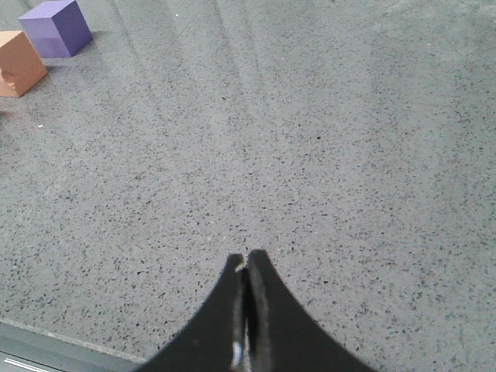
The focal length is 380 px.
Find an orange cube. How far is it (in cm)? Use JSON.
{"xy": [18, 61], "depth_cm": 49.0}
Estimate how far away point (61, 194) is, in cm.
34.9
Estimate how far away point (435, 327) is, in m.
0.22
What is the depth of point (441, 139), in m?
0.32
